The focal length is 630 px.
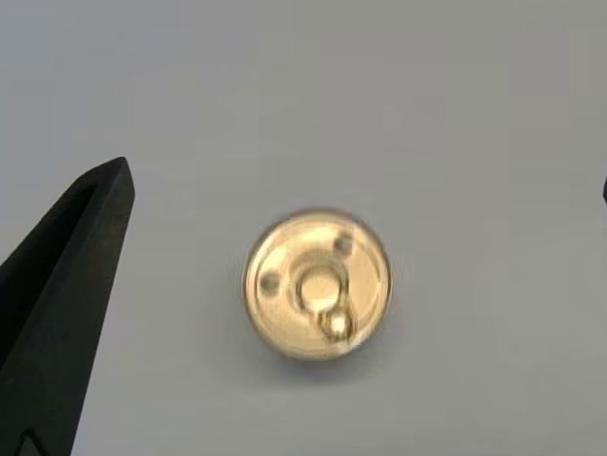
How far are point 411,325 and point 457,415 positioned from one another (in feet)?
0.144

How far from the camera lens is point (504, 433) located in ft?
0.885

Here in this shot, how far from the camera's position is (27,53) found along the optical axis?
0.383 m

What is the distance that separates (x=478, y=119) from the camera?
327 millimetres

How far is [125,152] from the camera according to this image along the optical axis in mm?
348

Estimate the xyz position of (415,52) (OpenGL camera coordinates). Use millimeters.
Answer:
(64, 99, -347)

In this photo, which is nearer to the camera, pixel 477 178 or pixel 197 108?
pixel 477 178

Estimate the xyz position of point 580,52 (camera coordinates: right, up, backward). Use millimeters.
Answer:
(152, 96, -333)

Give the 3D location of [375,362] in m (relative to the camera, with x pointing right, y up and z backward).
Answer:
(0.034, -0.061, -0.288)

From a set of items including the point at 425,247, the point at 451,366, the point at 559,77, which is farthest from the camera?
the point at 559,77

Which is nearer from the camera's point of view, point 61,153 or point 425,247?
point 425,247

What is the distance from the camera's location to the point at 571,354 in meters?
0.278

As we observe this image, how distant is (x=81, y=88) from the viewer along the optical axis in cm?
36.8

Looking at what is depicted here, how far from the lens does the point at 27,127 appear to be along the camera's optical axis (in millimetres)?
363

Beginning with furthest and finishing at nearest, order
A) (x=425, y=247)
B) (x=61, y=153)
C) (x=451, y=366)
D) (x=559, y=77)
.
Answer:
(x=61, y=153)
(x=559, y=77)
(x=425, y=247)
(x=451, y=366)

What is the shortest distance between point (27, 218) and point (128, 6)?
0.145 m

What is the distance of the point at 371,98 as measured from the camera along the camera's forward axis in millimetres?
340

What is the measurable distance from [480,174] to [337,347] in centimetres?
12.0

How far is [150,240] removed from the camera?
0.326 m

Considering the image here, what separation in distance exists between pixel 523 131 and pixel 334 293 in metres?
0.138

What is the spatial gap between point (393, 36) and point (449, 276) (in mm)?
145

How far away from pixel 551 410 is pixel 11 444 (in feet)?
0.815

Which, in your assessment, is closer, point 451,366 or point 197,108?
point 451,366
